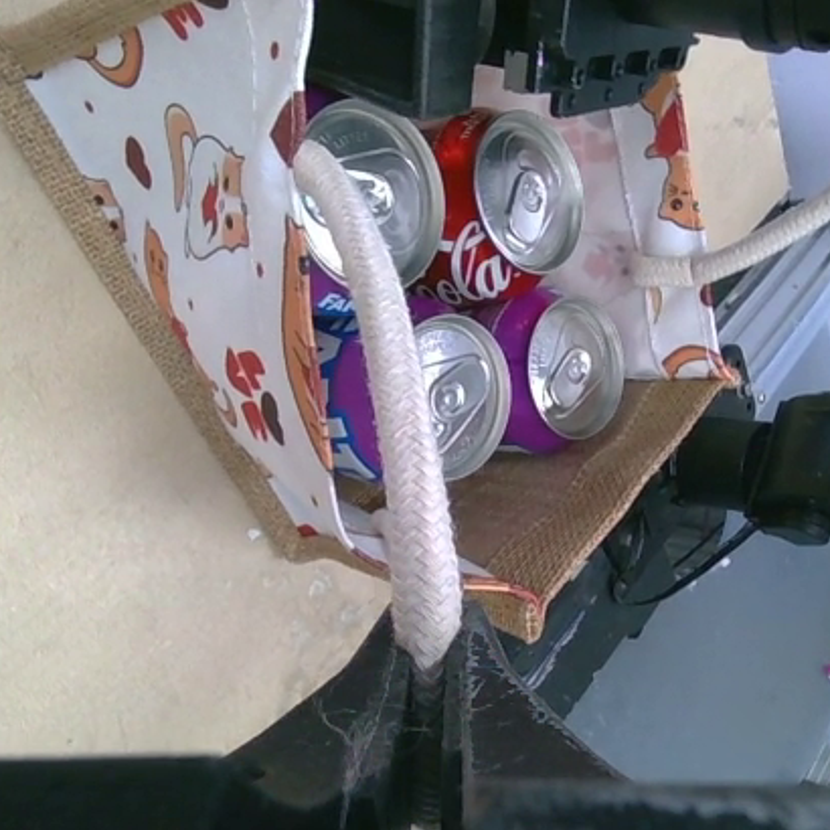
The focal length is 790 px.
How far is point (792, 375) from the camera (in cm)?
68.2
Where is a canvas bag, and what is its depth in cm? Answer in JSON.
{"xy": [150, 104], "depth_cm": 20.8}
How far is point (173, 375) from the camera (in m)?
0.30
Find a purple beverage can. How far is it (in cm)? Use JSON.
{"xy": [563, 351], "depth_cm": 28.7}
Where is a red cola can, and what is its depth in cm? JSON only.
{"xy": [515, 193], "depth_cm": 26.2}
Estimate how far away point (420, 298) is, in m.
0.27
